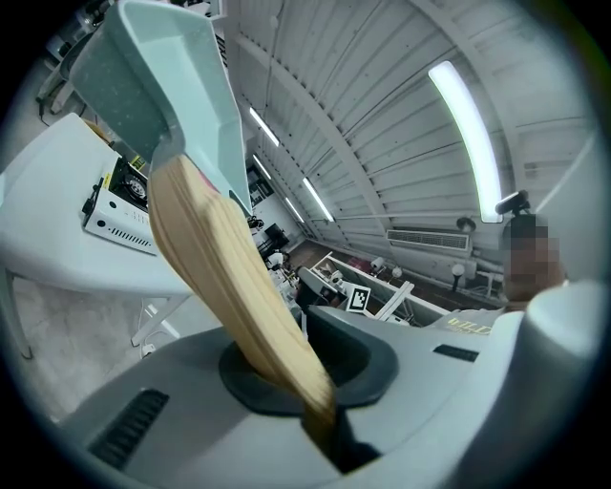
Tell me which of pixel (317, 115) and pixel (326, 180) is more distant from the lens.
pixel (326, 180)
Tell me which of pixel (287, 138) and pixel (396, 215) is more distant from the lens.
pixel (287, 138)
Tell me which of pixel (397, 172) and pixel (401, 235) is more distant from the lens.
pixel (401, 235)
